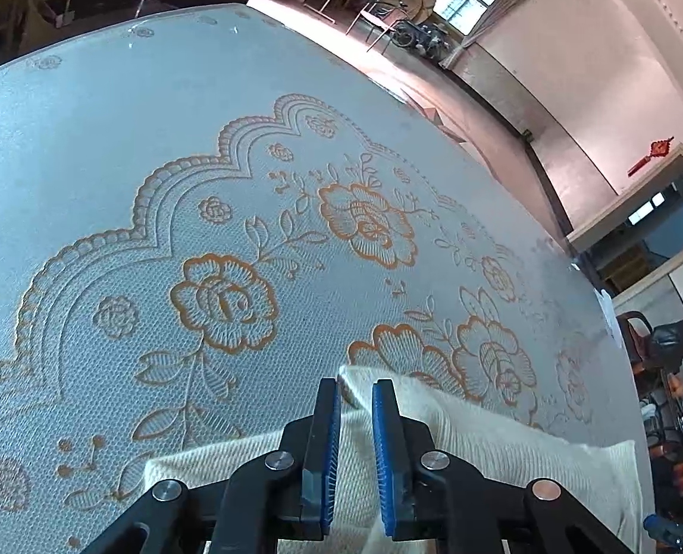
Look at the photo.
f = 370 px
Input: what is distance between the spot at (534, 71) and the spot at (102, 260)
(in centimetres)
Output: Looks like 638.4 centimeters.
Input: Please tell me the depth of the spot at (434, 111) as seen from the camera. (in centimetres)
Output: 369.8 centimeters or so.
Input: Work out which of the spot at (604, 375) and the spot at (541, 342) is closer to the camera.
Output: The spot at (541, 342) is the nearer one.
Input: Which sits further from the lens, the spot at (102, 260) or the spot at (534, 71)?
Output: The spot at (534, 71), it's more distant.
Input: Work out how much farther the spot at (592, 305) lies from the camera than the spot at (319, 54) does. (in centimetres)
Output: About 8.7 centimeters further away.
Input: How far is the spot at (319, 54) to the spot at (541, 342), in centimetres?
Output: The distance is about 46.8 centimeters.
